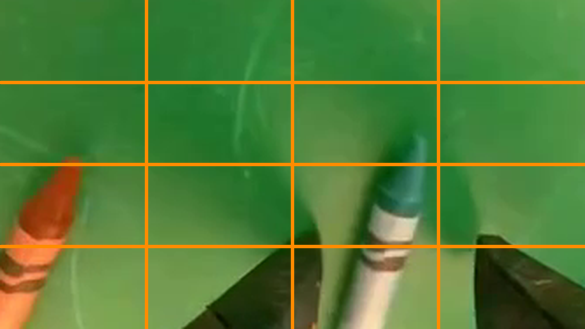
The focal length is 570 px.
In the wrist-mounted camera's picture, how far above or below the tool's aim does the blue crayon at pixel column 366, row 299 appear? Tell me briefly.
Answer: About 4 mm down.
